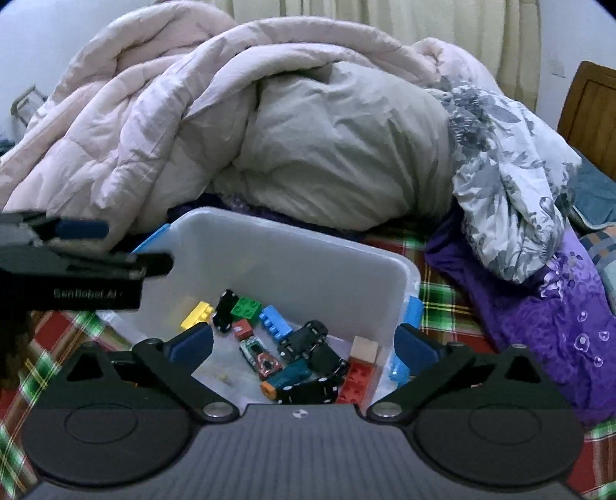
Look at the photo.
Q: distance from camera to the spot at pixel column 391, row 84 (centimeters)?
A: 36.3cm
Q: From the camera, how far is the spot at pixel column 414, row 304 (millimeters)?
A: 211mm
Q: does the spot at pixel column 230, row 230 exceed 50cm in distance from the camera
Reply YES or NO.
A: NO
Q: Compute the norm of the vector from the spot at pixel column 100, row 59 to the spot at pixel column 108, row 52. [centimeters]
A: 2.5cm
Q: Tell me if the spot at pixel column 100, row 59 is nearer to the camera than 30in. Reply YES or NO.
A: YES
